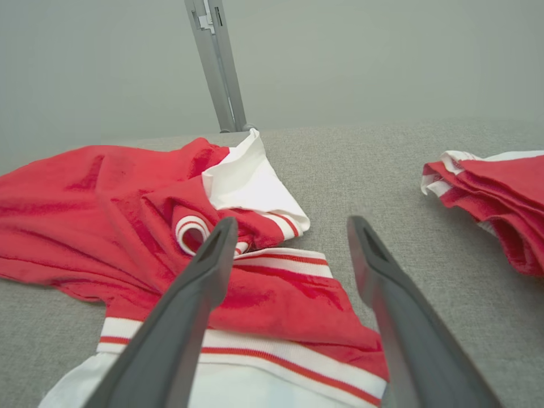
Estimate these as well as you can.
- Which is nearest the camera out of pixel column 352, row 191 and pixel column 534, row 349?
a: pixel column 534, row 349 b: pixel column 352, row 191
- a
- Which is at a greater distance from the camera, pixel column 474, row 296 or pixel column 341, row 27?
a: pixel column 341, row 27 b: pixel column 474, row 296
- a
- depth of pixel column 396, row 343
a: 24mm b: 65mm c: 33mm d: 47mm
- b
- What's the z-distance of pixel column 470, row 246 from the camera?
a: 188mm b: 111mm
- a
